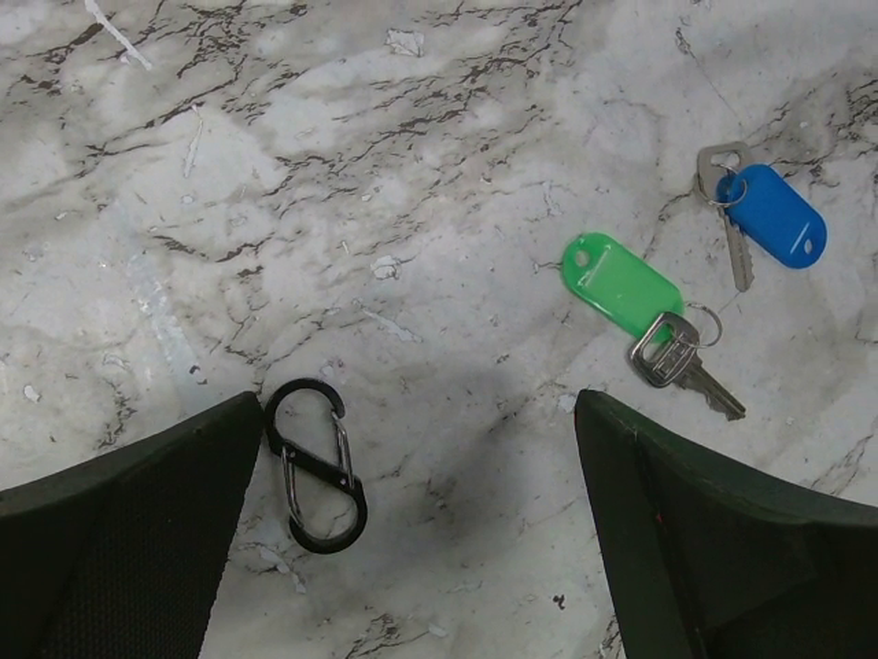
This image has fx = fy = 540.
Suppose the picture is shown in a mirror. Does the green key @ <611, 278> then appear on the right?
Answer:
no
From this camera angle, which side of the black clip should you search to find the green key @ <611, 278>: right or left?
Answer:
right
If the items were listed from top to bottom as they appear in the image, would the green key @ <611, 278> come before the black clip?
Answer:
yes
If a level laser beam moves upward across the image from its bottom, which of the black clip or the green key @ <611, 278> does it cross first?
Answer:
the black clip
